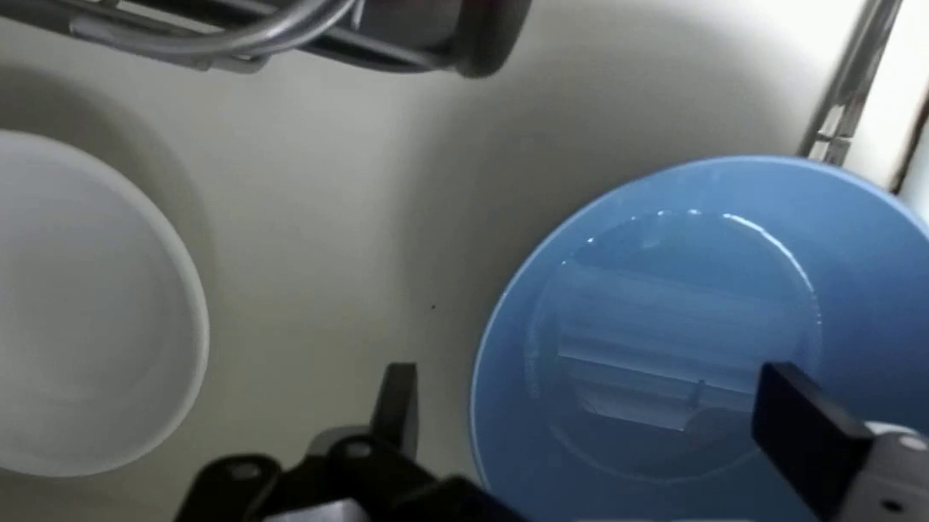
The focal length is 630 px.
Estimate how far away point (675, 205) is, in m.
0.244
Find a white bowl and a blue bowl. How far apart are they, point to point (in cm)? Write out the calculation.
White bowl: pixel (62, 300), depth: about 25.8 cm
Blue bowl: pixel (664, 300), depth: about 26.2 cm
Offset across the image: about 24.8 cm
Depth offset = 26.2 - 25.8 = 0.4 cm
Straight-line distance = sqrt(offset across the image^2 + depth offset^2) = sqrt(24.8^2 + 0.4^2) = 24.8 cm
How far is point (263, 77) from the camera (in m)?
0.244
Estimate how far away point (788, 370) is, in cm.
15.0
